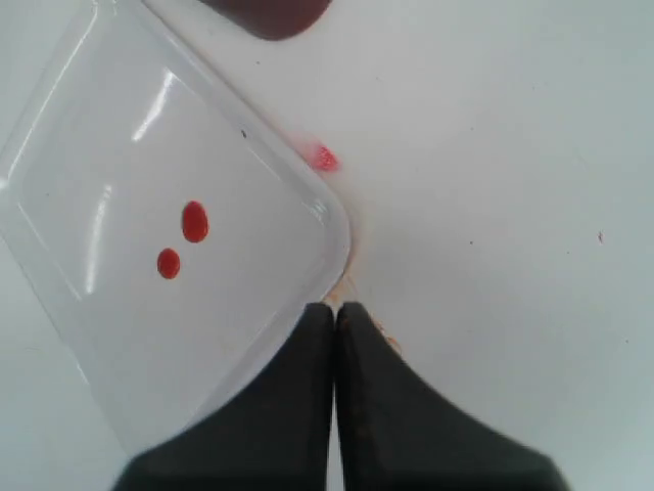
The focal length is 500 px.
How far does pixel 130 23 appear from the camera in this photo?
12.83 inches

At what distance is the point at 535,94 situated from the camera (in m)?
0.21

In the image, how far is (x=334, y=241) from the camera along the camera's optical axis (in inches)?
9.83

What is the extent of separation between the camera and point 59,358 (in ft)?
1.12

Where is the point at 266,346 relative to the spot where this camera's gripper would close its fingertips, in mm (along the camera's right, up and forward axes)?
(-33, -30, 146)

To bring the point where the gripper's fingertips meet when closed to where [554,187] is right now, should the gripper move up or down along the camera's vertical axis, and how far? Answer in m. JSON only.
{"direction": "up", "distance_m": 0.049}

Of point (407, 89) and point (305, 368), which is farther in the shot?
point (407, 89)

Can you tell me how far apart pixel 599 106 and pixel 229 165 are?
0.598 feet

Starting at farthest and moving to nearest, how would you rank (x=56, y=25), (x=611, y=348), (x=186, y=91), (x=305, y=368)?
(x=56, y=25) > (x=186, y=91) > (x=611, y=348) > (x=305, y=368)

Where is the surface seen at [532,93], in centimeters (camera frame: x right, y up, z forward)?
(8.5, 5.4, 20.8)

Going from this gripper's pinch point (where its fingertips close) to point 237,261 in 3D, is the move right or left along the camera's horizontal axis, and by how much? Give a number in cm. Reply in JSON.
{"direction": "left", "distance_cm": 5.0}

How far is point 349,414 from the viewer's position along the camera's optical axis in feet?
0.26

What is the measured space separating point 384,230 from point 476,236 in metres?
0.04

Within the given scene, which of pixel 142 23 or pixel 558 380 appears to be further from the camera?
pixel 142 23

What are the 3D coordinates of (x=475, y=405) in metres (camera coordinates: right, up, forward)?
(0.063, -0.076, 0.214)

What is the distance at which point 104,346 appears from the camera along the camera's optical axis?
12.72 inches

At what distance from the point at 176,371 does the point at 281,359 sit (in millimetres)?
228

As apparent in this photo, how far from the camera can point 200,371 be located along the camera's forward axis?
11.23 inches

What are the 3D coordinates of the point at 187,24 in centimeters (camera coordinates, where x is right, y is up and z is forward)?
(-8.2, 12.0, 30.2)

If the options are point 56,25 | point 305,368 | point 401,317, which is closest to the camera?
point 305,368

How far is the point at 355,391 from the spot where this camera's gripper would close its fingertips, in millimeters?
43

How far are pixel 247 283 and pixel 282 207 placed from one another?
1.83 inches

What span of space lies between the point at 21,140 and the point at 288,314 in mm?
258

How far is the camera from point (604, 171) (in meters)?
0.20

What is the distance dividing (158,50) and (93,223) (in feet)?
0.39

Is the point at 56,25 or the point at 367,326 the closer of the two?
the point at 367,326

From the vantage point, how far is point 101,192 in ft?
1.09
